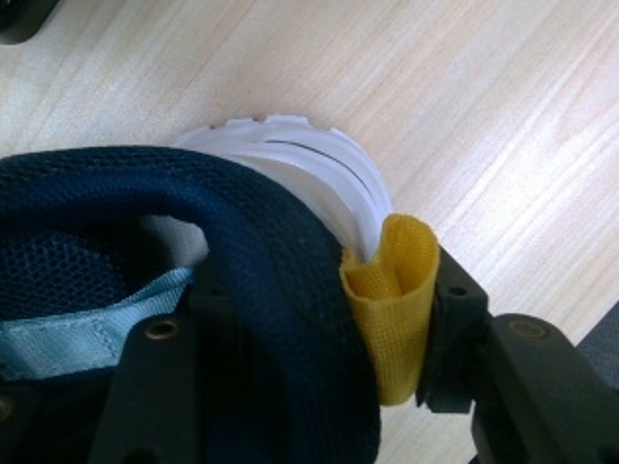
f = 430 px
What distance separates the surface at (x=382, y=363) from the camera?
3 in

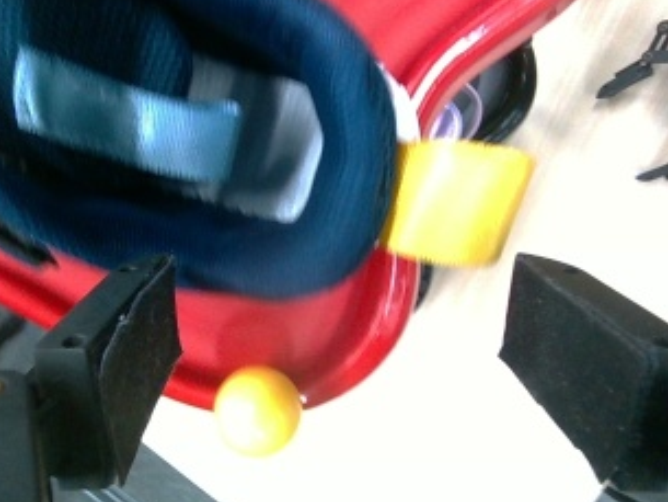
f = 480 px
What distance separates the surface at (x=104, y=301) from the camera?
3 in

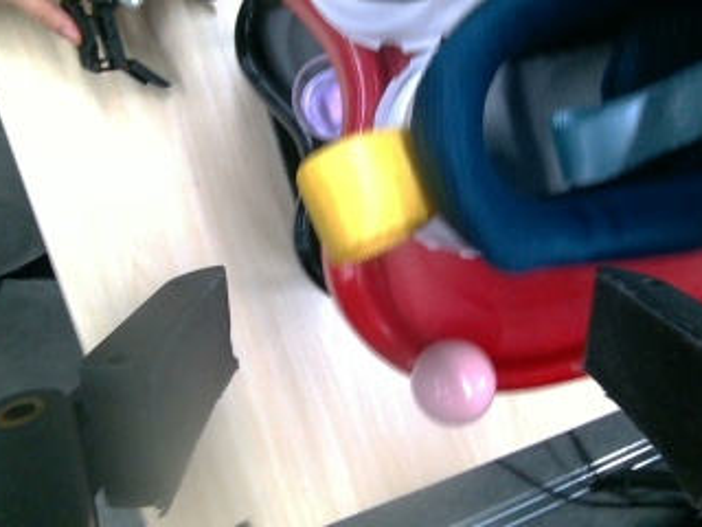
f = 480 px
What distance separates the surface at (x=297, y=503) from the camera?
21 in

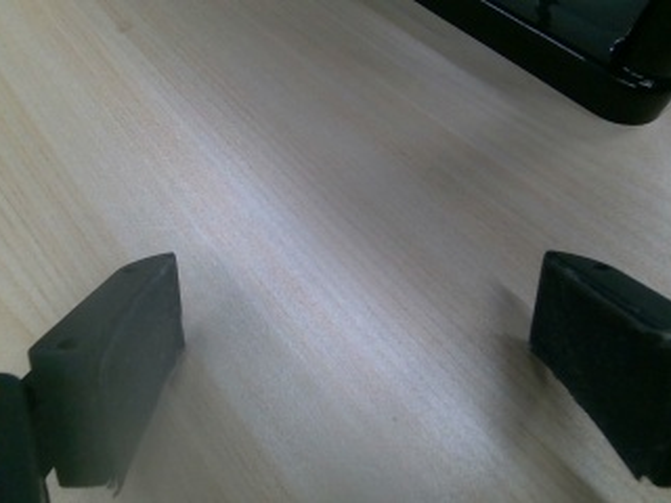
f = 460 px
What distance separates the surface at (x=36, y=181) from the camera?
5 in

